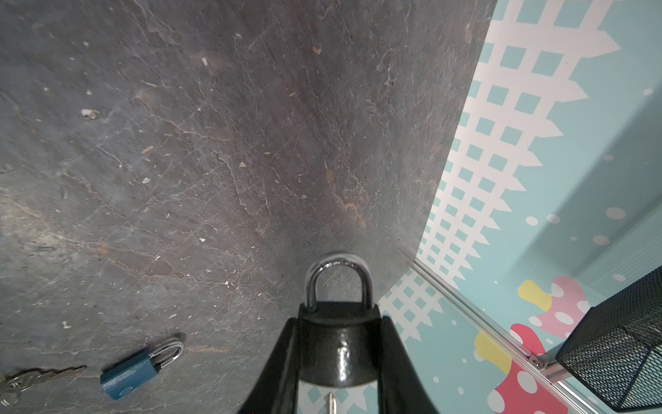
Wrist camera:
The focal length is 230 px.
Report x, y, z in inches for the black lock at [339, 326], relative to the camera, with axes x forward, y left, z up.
(3.3, -0.1, -1.7)

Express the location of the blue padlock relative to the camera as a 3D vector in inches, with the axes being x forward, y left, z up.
(8.6, 7.8, -6.1)

